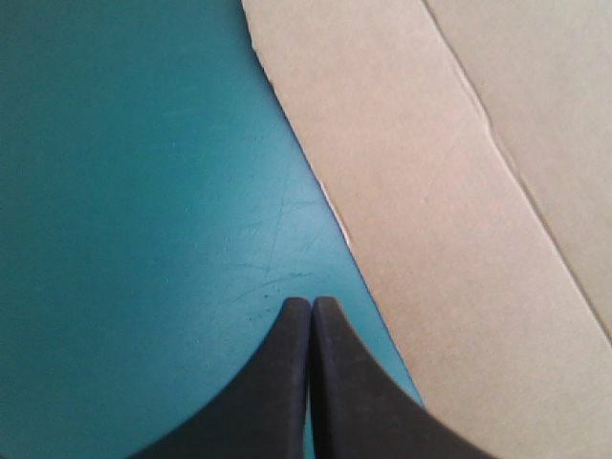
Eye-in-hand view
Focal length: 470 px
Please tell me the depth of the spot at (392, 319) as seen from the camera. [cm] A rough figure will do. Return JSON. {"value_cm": 27}
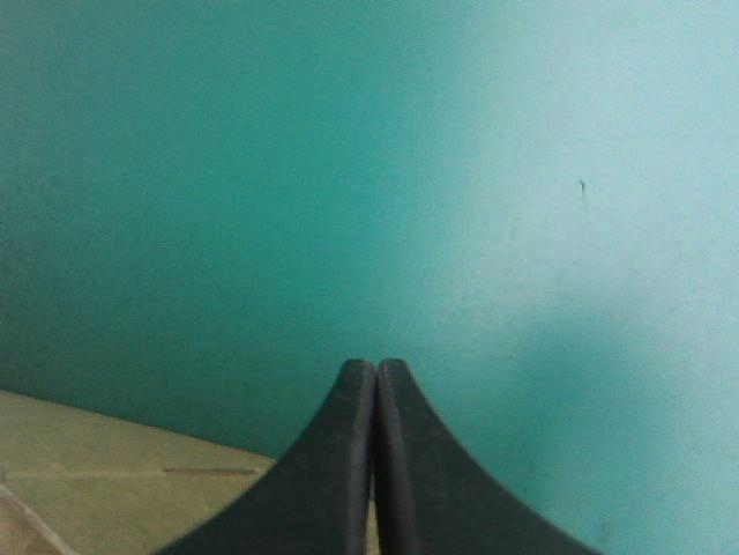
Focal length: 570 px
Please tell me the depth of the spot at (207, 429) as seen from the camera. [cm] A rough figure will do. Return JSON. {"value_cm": 30}
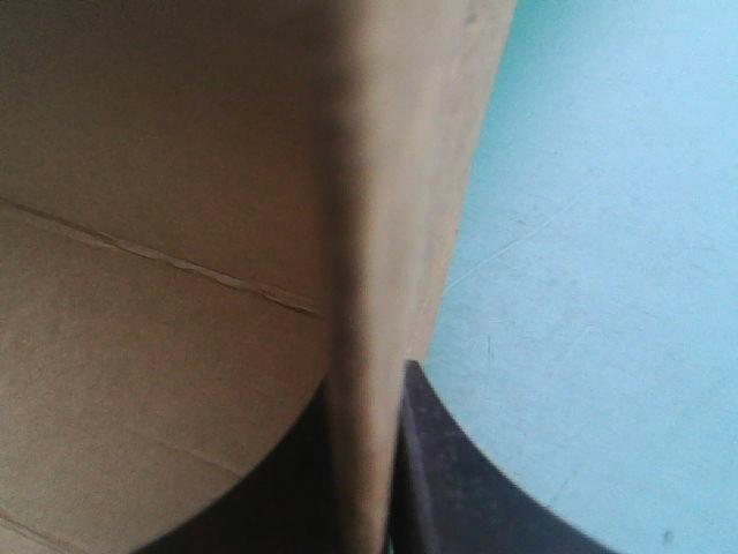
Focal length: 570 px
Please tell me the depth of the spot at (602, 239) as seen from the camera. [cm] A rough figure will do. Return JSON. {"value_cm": 23}
